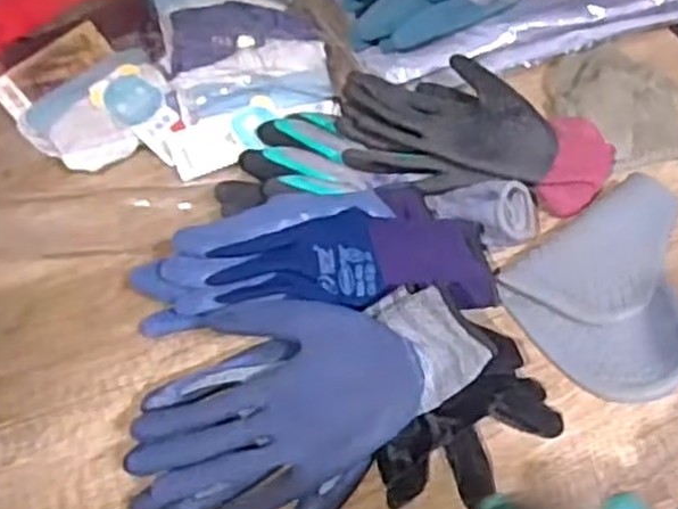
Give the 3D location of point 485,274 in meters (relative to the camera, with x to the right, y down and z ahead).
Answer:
(0.109, 0.015, 0.609)

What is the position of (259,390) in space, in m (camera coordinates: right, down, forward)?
(-0.043, 0.083, 0.550)

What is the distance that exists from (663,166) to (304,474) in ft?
1.29

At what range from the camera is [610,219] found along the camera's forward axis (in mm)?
630

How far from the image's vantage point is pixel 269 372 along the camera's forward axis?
0.55 meters

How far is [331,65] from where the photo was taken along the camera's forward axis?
0.76m

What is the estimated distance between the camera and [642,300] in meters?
0.60

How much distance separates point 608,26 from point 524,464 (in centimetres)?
44.6

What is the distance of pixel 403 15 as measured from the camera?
2.507ft

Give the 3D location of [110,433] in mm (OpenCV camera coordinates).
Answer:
(-140, 115, 598)

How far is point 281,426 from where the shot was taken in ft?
1.78

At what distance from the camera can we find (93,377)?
0.63 m

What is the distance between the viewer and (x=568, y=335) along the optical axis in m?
0.59

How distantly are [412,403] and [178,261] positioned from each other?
0.20 metres

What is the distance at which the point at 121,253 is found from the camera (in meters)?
0.69

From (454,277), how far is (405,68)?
0.24 meters
